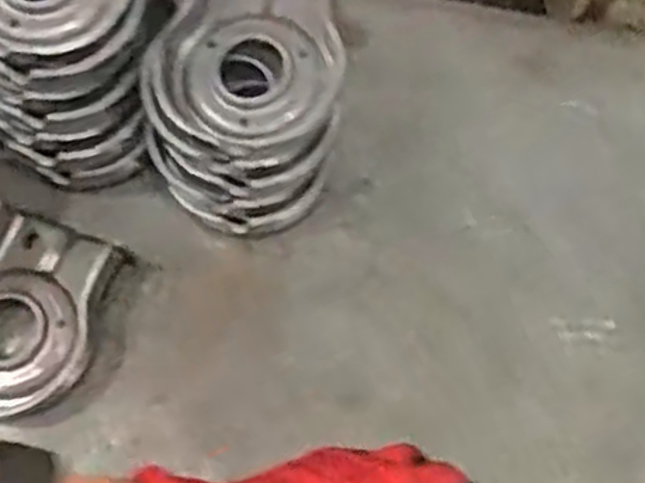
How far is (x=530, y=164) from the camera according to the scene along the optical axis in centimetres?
56.0

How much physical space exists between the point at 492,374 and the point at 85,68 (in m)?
0.29

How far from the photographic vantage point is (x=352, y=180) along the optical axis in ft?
1.84

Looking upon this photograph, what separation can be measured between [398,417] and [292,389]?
0.06m

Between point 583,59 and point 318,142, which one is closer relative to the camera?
point 318,142

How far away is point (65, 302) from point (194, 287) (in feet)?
0.25

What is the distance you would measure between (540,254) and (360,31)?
0.20 m

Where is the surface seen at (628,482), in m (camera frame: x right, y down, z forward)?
(0.175, 0.138, 0.478)

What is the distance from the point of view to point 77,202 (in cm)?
57.5

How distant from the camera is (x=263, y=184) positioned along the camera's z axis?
0.51m

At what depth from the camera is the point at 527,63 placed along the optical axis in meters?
0.60

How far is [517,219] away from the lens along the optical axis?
546 mm

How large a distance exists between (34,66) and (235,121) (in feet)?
0.35

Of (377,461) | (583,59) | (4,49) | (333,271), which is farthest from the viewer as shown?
(583,59)

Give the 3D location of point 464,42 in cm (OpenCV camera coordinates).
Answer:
(9.9, -13.7, 60.8)

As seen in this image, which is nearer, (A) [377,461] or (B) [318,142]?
(A) [377,461]

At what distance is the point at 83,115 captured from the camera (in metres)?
0.52

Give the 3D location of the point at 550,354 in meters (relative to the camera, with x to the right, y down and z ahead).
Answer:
(0.137, 0.068, 0.511)

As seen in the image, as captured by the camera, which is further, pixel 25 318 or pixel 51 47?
pixel 25 318

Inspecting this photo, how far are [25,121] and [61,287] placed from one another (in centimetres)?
9.7

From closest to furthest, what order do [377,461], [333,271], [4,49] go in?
1. [377,461]
2. [4,49]
3. [333,271]

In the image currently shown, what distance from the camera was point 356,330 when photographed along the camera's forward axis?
52.3 cm

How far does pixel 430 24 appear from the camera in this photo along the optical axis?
0.62 m
